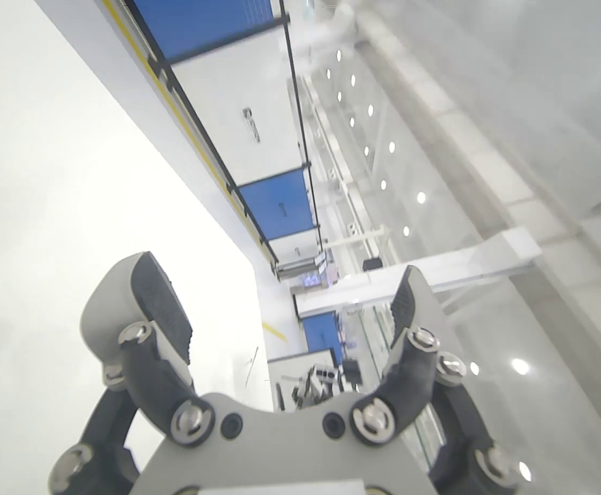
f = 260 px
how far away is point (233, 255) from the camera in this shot 75.2 centimeters
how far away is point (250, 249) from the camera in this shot 310.4 centimeters
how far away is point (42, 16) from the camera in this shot 26.8 centimeters
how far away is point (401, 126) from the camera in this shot 551.5 centimeters
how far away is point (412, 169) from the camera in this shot 544.6 centimeters
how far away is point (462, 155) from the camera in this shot 405.2 centimeters
